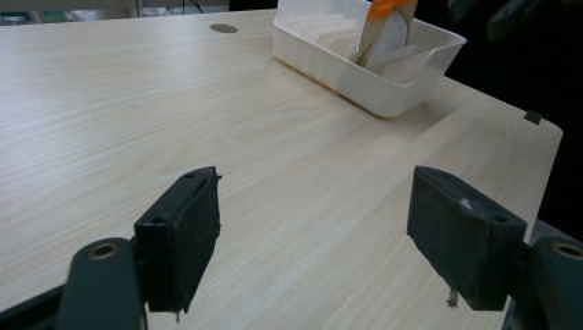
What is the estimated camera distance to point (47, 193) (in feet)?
0.671

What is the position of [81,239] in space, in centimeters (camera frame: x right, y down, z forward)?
(-13.0, 4.6, 18.4)

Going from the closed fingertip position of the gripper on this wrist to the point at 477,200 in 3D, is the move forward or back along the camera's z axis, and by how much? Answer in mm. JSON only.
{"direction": "back", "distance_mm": 36}

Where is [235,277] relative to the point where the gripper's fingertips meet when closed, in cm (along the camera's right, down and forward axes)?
(-4.4, 6.1, 7.0)

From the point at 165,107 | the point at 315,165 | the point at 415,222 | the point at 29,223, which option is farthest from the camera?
the point at 165,107

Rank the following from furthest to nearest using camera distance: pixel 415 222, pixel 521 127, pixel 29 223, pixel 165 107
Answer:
pixel 521 127
pixel 165 107
pixel 29 223
pixel 415 222

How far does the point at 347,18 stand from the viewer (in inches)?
18.48

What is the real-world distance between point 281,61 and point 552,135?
0.403m

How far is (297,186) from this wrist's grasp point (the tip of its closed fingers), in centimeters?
14.1

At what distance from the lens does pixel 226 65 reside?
408 mm

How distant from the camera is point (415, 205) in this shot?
9.7 cm

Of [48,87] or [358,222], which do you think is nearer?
[358,222]

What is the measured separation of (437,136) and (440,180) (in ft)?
1.010

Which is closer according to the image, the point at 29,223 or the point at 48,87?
the point at 29,223

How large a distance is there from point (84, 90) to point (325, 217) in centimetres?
27.6

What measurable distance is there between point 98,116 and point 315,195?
214mm

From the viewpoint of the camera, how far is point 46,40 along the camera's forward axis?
0.370m

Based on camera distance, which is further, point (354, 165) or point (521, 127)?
point (521, 127)

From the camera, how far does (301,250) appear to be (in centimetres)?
20.6

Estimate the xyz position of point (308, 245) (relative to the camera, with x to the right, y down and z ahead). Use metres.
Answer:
(0.012, 0.057, 0.211)

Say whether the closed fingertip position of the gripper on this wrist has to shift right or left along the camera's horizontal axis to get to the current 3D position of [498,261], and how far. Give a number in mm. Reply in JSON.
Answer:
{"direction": "right", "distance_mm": 39}

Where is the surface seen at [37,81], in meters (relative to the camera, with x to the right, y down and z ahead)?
(-0.258, -0.085, 0.300)

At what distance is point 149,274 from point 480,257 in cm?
7.6

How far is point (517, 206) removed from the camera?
0.934ft

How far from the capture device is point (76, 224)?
0.625 ft

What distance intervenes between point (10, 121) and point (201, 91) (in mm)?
170

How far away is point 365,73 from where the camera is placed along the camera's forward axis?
1.134ft
